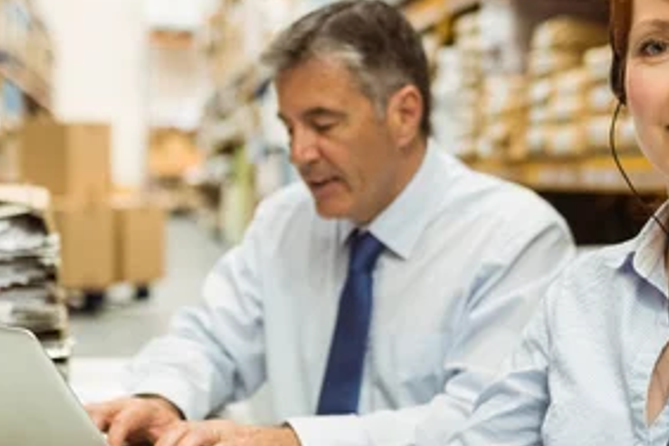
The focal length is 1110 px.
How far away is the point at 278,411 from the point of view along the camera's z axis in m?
2.01

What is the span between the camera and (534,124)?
312cm

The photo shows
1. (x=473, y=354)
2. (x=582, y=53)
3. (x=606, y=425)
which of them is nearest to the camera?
(x=606, y=425)

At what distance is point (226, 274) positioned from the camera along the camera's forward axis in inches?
83.9

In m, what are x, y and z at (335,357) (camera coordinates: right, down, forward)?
(0.00, 0.22, 1.85)

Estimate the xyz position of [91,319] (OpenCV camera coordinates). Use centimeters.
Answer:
(-133, 53, 607)

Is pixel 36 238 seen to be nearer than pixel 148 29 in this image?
Yes

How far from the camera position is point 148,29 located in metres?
15.4

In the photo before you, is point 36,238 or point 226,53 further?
point 226,53

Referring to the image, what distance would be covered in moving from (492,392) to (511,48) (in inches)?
88.4

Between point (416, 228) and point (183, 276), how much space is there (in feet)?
22.6

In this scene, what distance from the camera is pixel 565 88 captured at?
291cm

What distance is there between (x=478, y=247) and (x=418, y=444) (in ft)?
1.39

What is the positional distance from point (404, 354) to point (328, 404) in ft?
0.51

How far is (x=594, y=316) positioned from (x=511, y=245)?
0.57m

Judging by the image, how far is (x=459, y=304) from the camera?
1796 mm

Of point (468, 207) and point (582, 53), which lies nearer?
point (468, 207)

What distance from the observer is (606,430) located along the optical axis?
1132mm

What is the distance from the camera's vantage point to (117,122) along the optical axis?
600 inches

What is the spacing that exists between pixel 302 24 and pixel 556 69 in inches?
49.6

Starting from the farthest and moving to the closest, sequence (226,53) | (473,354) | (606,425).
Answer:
(226,53) > (473,354) > (606,425)

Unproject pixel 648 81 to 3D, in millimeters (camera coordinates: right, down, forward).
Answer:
(324, -145, 1159)

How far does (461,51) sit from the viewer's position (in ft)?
12.4
